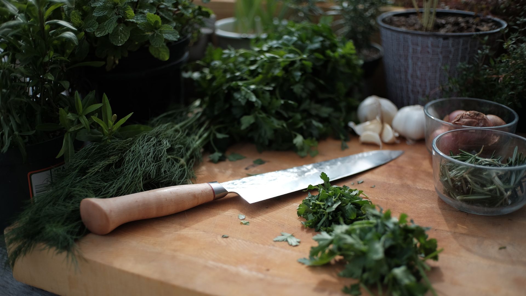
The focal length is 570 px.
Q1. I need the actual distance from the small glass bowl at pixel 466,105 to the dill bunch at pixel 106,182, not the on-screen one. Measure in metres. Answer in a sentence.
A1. The direct distance between the small glass bowl at pixel 466,105 and the dill bunch at pixel 106,182 works out to 0.391 metres.

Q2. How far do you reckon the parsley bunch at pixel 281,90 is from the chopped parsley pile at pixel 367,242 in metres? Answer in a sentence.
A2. The real-world distance between the parsley bunch at pixel 281,90 and the chopped parsley pile at pixel 367,242 is approximately 0.274 metres.

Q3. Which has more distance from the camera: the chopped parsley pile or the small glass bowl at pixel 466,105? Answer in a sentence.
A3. Seen from the camera, of the small glass bowl at pixel 466,105 and the chopped parsley pile the further one is the small glass bowl.

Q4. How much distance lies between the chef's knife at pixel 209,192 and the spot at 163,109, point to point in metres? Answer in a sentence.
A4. As the crow flies, the chef's knife at pixel 209,192 to the spot at 163,109 is 0.173 metres.

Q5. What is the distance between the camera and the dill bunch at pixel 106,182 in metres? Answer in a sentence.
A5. The camera depth at the dill bunch at pixel 106,182 is 0.524 metres.

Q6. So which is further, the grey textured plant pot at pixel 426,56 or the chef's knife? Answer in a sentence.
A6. Between the grey textured plant pot at pixel 426,56 and the chef's knife, the one lying at greater depth is the grey textured plant pot.

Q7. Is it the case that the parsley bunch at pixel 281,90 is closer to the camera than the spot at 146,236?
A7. No

